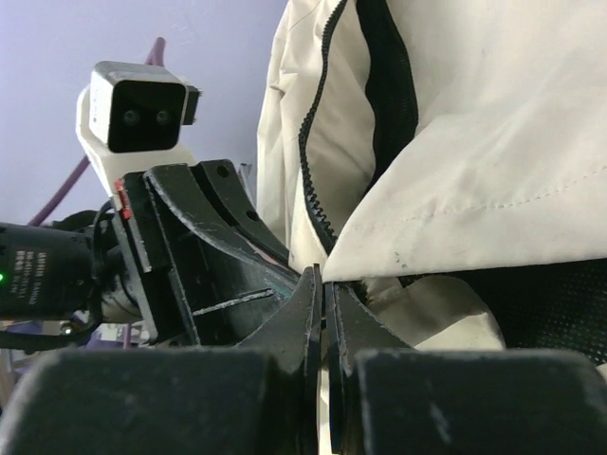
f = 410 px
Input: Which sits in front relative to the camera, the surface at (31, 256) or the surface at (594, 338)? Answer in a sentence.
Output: The nearer one is the surface at (594, 338).
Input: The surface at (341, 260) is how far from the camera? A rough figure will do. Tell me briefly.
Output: Estimated at 5in.
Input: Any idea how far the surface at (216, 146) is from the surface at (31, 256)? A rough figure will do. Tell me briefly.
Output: Around 23in.
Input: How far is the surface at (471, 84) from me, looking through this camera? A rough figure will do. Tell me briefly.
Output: 8in.
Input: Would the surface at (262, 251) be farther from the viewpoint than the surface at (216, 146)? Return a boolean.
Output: false
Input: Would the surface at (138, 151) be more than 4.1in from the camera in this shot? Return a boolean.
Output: true
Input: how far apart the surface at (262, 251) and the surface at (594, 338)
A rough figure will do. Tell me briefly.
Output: Estimated: 6in.
